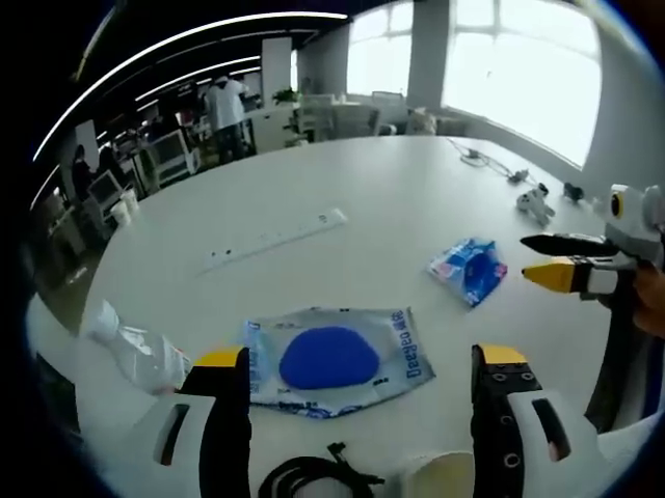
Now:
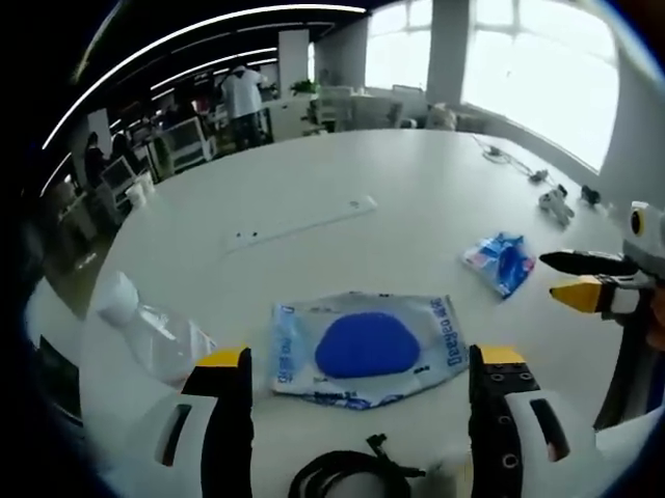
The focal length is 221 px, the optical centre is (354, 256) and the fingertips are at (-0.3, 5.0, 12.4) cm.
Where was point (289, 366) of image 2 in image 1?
[255, 378]
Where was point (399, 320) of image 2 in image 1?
[359, 333]
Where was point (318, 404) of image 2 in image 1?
[282, 413]
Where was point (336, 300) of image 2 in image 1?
[299, 316]
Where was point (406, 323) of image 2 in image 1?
[366, 336]
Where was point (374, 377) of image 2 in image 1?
[335, 388]
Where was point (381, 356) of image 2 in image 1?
[340, 369]
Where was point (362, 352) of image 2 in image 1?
[323, 364]
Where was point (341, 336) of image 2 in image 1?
[303, 350]
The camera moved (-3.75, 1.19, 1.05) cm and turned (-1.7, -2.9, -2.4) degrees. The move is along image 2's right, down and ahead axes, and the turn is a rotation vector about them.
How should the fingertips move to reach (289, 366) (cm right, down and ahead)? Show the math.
Same point in image 1: (255, 378)
Lens distortion: too large to triangulate
Estimated depth ≈ 20.0 cm
Right of the camera ≈ -6.7 cm
Down from the camera ≈ 11.3 cm
From the fingertips = (right, down, depth) - fingertips = (-6.7, 11.3, 20.0) - (-0.3, 5.0, 12.4) = (-6.4, 6.3, 7.6) cm
Between the fingers? no
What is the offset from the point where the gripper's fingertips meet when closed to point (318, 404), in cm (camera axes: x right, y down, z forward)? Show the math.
Same point in image 1: (282, 413)
Lens distortion: too large to triangulate
Estimated depth ≈ 18.5 cm
Right of the camera ≈ -3.6 cm
Down from the camera ≈ 14.9 cm
From the fingertips = (right, down, depth) - fingertips = (-3.6, 14.9, 18.5) - (-0.3, 5.0, 12.4) = (-3.3, 9.9, 6.1) cm
Between the fingers? no
